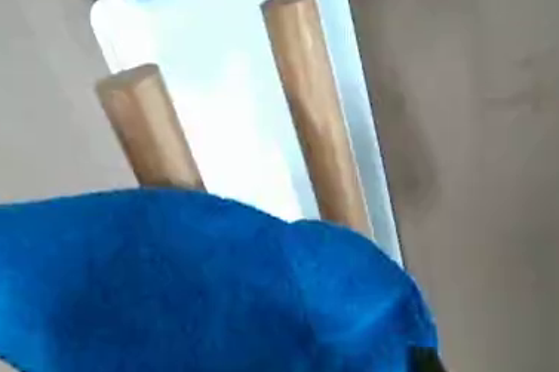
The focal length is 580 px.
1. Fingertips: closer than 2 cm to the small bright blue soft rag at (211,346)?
No.
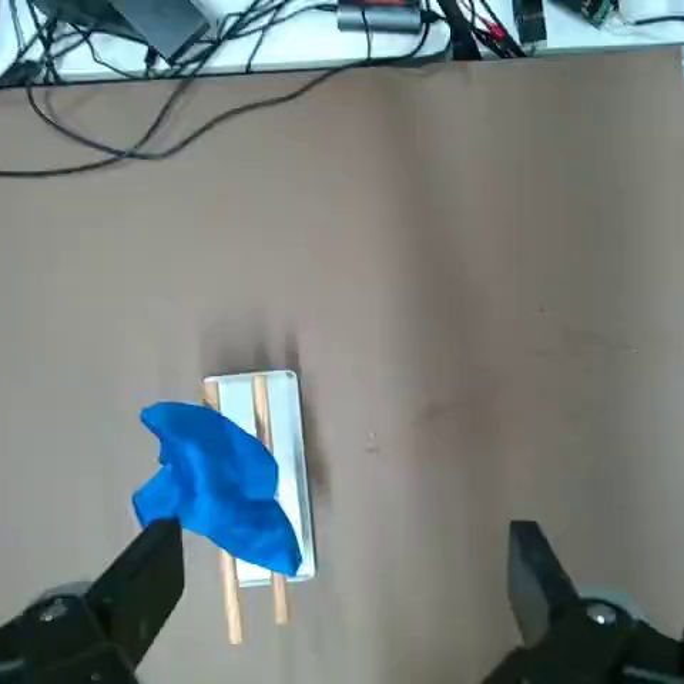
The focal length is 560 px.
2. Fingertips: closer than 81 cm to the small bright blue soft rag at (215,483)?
Yes.
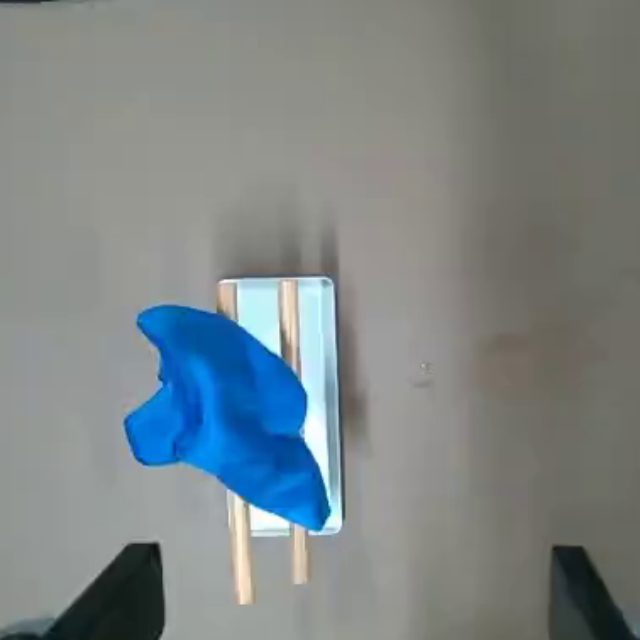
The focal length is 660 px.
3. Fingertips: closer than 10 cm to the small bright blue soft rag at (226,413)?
No.
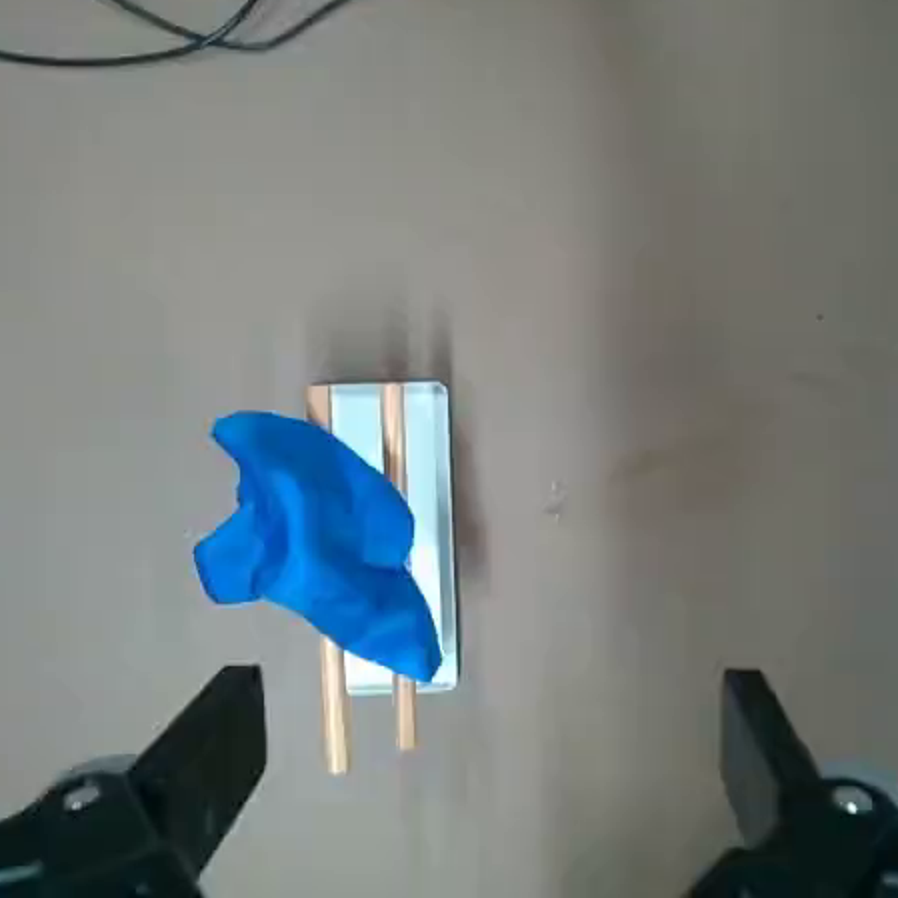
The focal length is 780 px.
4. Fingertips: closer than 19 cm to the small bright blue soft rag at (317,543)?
No.
